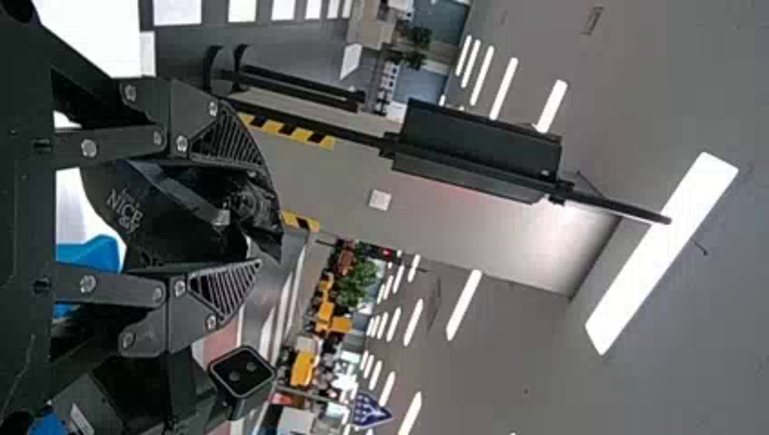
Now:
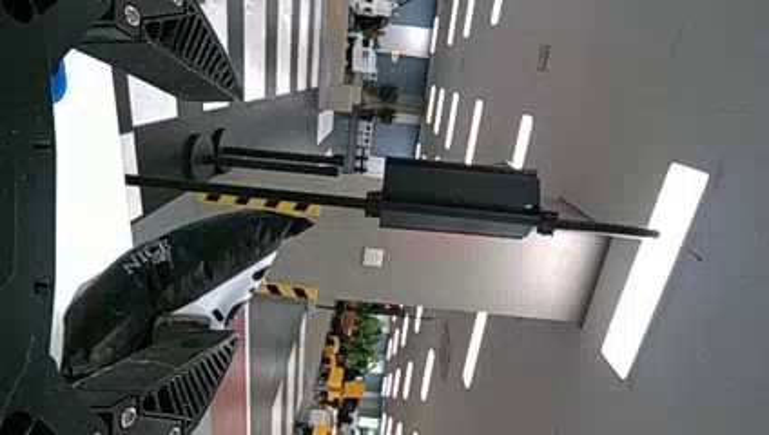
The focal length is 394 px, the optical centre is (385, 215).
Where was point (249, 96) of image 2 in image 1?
[277, 15]
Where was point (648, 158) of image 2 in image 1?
[678, 143]
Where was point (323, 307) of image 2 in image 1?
[323, 243]
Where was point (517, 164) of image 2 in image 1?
[542, 128]
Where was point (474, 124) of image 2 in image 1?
[504, 82]
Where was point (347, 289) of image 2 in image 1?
[349, 227]
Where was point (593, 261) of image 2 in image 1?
[598, 238]
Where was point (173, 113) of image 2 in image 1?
[196, 18]
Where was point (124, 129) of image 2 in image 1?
[145, 27]
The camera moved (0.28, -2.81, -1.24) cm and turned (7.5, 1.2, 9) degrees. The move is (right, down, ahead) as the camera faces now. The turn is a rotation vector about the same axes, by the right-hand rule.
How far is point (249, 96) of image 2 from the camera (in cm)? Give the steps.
Same point in image 1: (277, 15)
Lens distortion: small
Corrected for the turn = (277, 15) rotated by (-7.5, -1.2, -9) degrees = (249, 94)
Shift in y = 94 - 96 = -2 px, too small to triangulate
Depth by eye ≈ 312.6 cm
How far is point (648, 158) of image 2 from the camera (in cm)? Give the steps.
Same point in image 1: (678, 143)
Lens distortion: small
Corrected for the turn = (678, 143) rotated by (-7.5, -1.2, -9) degrees = (649, 153)
Shift in y = 153 - 158 = -5 px, too small to triangulate
Depth by eye ≈ 223.2 cm
